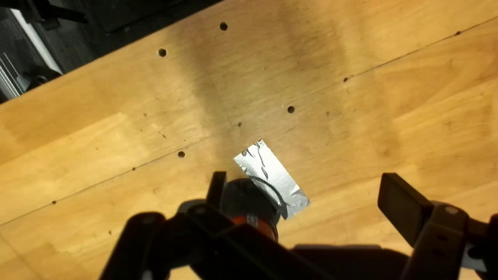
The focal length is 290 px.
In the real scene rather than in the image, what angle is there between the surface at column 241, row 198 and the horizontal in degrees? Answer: Around 84°.
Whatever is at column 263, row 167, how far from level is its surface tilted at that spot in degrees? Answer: Around 1°.
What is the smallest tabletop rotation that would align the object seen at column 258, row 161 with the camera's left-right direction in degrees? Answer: Around 53°.
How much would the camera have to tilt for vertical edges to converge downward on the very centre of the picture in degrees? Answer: Around 19°.
